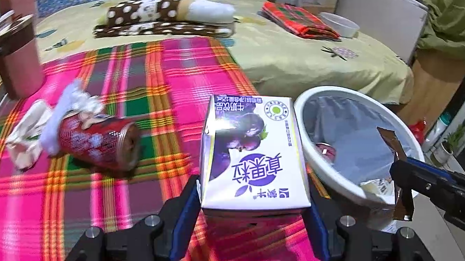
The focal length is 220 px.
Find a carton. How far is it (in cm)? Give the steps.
Position in the image: (252, 159)
Endpoints: (201, 153), (303, 153)
Size in the image = 303 - 201 = 102 px
Real size ≈ 5.1 cm
Distance = focal length × real size / size in the image = 220 × 5.1 / 102 = 11.0 cm
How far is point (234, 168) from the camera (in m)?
0.097
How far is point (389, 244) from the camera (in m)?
0.063
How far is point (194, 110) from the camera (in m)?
0.269
